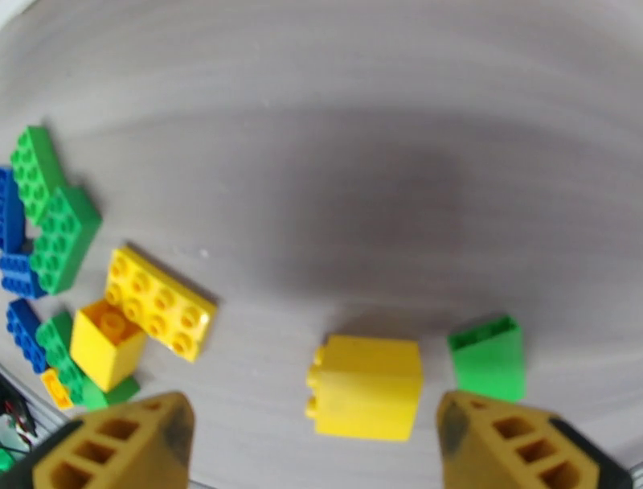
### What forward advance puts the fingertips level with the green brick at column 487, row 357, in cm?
Approximately 2.6 cm.

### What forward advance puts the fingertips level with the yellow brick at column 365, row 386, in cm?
Approximately 1.7 cm.

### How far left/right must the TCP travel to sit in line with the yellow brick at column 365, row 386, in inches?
Right by 0.6 in.

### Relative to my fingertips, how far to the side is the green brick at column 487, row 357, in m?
Right by 0.066 m.

